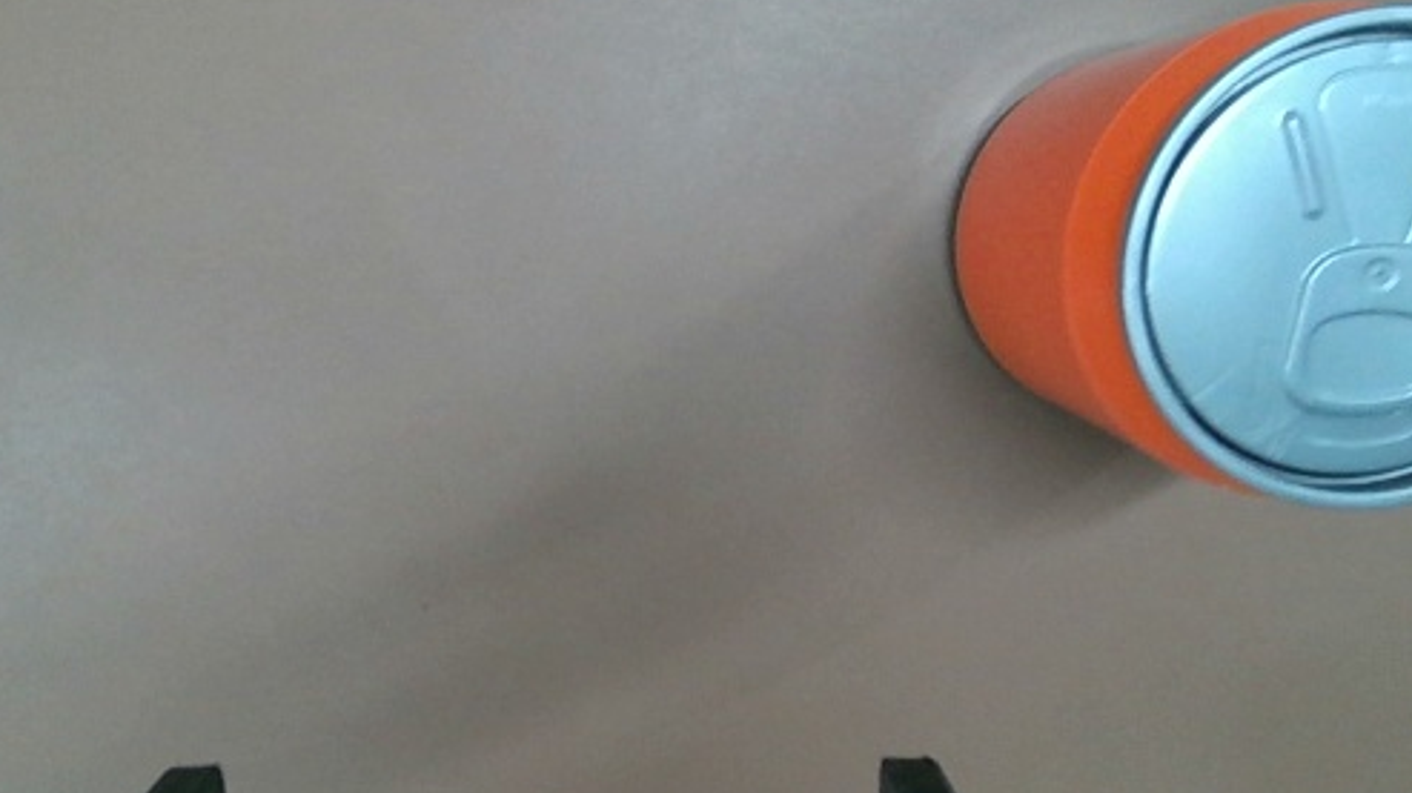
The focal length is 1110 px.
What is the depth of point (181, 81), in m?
0.551
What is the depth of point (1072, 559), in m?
0.574
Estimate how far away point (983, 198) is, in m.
0.508
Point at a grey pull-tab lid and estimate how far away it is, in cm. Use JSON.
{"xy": [1330, 261], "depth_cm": 37.2}
